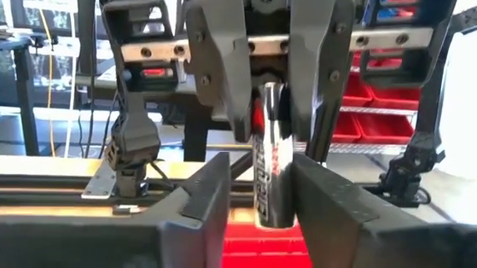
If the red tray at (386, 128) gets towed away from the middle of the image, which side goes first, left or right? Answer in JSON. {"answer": "right"}
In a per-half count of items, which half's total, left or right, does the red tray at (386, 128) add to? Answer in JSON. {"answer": "right"}
